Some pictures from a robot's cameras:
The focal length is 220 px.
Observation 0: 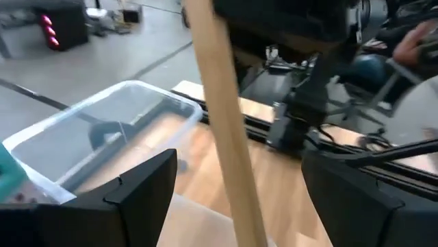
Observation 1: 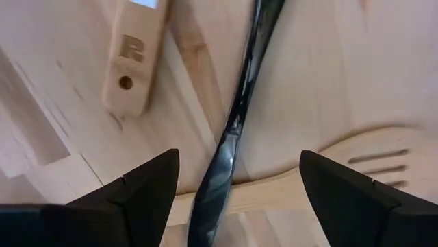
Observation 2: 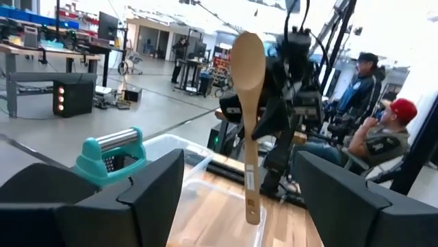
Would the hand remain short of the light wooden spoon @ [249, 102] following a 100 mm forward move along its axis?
yep
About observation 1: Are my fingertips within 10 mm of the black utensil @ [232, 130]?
nope
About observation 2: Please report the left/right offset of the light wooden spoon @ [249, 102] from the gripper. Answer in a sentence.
Taken left-right from the claw, the light wooden spoon @ [249, 102] is located 34 mm to the right.
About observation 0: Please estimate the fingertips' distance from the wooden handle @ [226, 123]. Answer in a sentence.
The wooden handle @ [226, 123] lies roughly 21 mm from the fingertips.
